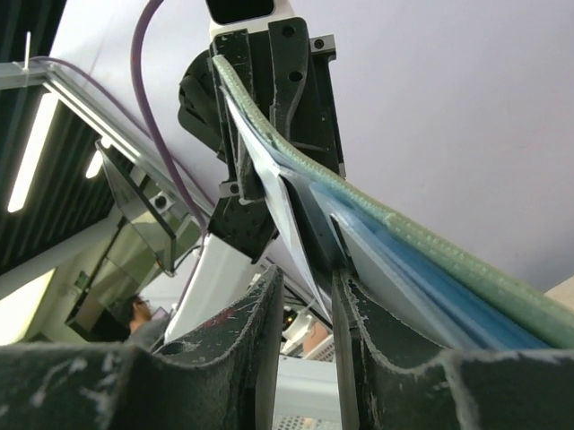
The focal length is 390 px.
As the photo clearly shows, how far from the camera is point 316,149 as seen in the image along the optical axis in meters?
0.224

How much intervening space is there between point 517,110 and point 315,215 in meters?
0.530

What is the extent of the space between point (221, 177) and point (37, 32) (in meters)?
2.119

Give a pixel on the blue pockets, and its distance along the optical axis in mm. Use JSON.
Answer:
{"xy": [440, 291], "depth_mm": 90}

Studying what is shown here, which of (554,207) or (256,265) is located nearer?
(256,265)

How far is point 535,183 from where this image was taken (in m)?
0.552

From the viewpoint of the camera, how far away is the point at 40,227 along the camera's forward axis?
3.851 m

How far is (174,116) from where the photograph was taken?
2.438ft

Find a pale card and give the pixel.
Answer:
[283,210]

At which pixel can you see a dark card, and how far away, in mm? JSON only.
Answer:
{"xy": [315, 219], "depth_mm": 128}

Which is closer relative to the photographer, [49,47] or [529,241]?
[529,241]

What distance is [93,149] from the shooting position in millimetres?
3660

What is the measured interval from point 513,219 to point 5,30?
8.170 feet

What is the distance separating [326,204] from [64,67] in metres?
0.854

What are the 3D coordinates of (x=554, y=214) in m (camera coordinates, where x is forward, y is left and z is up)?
(0.559, -0.410, 0.001)

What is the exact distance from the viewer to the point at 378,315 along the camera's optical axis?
92 millimetres

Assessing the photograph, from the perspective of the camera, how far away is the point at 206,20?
2.104 feet

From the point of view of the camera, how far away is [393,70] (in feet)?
1.860

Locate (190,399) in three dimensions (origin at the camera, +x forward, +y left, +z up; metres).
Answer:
(0.049, 0.012, -0.023)

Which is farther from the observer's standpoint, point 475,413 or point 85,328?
point 85,328
